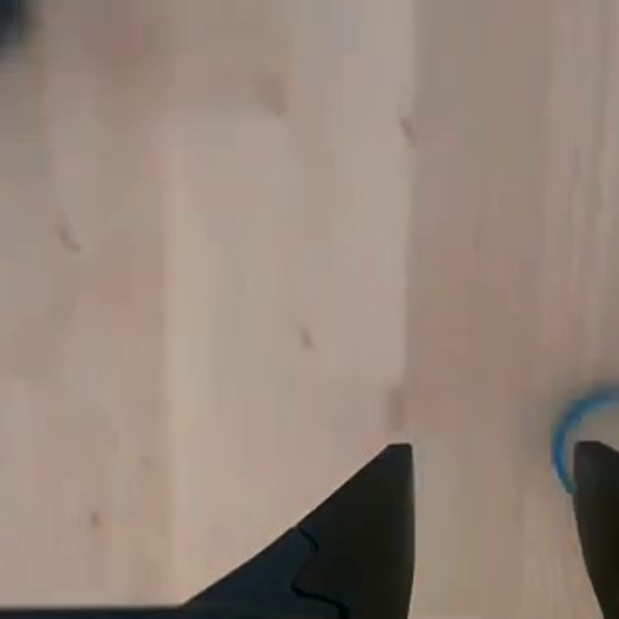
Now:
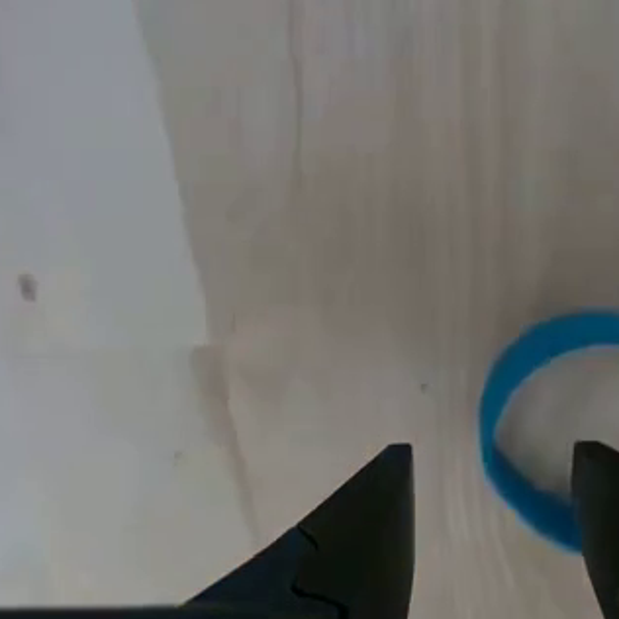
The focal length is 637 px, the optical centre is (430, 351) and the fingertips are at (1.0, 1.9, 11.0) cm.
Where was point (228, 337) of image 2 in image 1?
[410, 384]
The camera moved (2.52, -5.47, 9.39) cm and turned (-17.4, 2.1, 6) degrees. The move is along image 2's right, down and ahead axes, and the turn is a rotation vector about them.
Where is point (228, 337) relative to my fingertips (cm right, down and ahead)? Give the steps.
In image 1: (410, 384)
Lens distortion: small
With the camera's turn undone = (410, 384) rotated by (17.4, -2.1, -6) degrees = (379, 191)
Shift in x = 379 - 228 = 151 px
Pixels from centre = 379 - 430 = -51 px
Depth = (focal length × move right - pixels from centre × move ahead) / shift = (637 × 2.52 - (-51) × 9.39) / 151 = (1605.24 - (-478.89)) / 151 = 2084.13 / 151 = 13.8 cm
Right of the camera = (x - centre x) × depth / focal length = (228 - 430) × 13.8 / 637 = -4.4 cm
Down from the camera = (y - centre y) × depth / focal length = (337 - 351) × 13.8 / 637 = -0.3 cm
From the fingertips = (right, down, depth) - fingertips = (-4.4, -0.3, 13.8) - (1.0, 1.9, 11.0) = (-5.4, -2.2, 2.8) cm
Between the fingers? no
